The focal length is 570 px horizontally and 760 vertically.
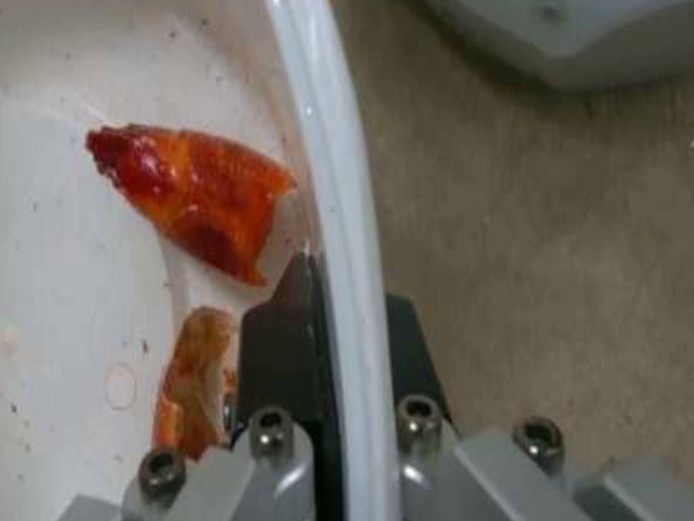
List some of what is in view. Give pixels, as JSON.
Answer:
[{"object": "container", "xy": [319, 114]}]

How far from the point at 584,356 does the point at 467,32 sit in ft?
0.995

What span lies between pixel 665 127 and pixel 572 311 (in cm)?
18.1

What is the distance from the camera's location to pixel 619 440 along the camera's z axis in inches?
26.52

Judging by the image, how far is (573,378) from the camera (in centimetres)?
68.1

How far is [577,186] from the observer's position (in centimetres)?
68.2

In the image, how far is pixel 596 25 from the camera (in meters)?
0.545

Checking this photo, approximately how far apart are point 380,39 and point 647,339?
397 millimetres

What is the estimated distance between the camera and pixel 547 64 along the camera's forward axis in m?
0.612

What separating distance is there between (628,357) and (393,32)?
0.388m

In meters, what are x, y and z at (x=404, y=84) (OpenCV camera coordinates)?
(0.069, -0.163, 0.713)

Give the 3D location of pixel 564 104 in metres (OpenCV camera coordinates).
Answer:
(0.246, -0.135, 0.685)

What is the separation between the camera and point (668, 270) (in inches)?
26.31

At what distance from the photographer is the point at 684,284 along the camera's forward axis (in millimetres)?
666

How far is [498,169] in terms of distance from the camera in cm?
69.4
